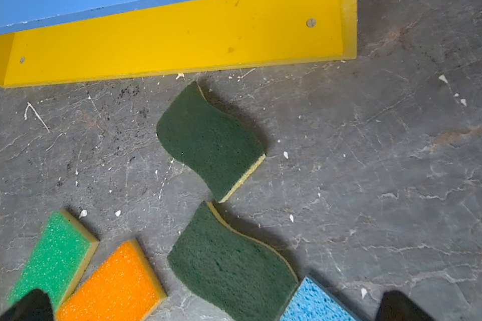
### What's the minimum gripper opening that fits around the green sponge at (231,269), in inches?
About 2.7 inches.

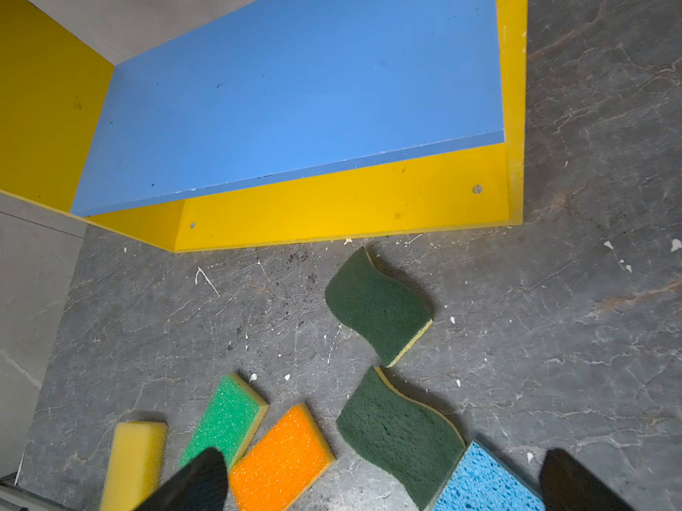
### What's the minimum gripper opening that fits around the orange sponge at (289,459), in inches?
About 2.8 inches.

